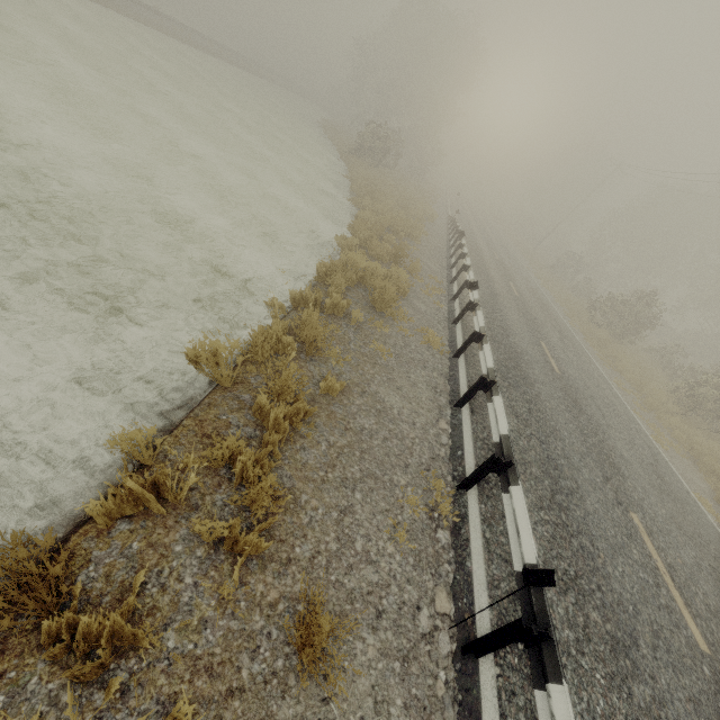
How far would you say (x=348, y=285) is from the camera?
356 inches

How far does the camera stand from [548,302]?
70.1ft

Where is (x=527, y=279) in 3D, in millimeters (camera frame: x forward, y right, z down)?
(23703, 11000, -5296)

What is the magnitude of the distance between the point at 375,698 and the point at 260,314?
572cm

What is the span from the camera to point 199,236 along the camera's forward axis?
326 inches

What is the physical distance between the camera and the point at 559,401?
30.7 ft

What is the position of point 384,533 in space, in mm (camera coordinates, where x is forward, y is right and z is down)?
(4113, 276, 1986)

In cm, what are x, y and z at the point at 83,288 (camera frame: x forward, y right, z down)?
(540, -414, -107)

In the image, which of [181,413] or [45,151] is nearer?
[181,413]

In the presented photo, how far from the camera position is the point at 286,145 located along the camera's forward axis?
21.2 meters

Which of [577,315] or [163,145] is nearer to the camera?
[163,145]

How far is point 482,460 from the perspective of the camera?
5.83 m

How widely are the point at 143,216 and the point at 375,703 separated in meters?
9.03

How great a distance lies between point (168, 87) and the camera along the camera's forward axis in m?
17.8

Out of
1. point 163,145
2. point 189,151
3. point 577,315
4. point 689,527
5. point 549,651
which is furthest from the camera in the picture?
point 577,315

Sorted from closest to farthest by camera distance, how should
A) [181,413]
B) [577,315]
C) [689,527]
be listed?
[181,413]
[689,527]
[577,315]

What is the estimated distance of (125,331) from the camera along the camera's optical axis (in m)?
5.12

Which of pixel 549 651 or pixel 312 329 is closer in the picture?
pixel 549 651

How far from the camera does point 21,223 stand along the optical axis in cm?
585

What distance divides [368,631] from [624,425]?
10734mm
